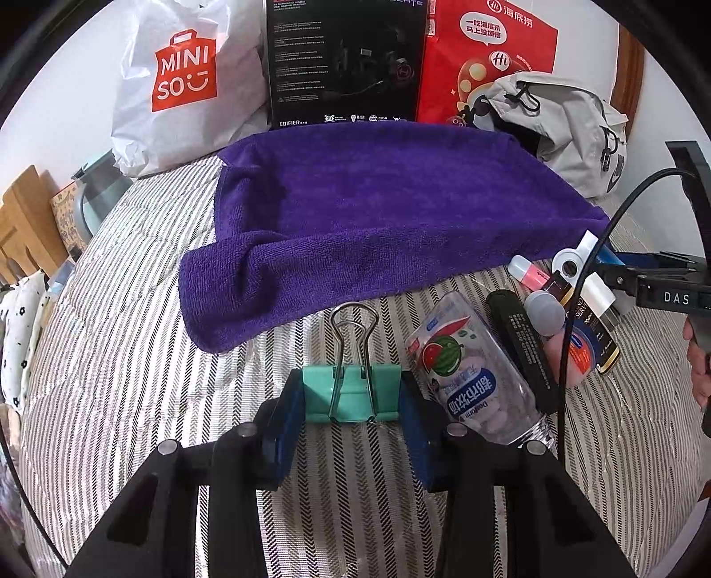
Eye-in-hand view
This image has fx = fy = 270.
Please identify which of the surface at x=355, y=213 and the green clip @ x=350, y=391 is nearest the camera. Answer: Should be the green clip @ x=350, y=391.
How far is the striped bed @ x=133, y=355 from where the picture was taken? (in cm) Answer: I'd say 12.8 centimeters.
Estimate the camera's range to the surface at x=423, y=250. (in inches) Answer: It's roughly 5.5 inches from the lens.
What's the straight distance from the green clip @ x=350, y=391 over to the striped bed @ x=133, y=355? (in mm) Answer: I get 137 millimeters.
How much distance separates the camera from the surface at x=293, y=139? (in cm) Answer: Depth: 24.3 centimeters.
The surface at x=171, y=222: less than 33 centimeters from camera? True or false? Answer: true
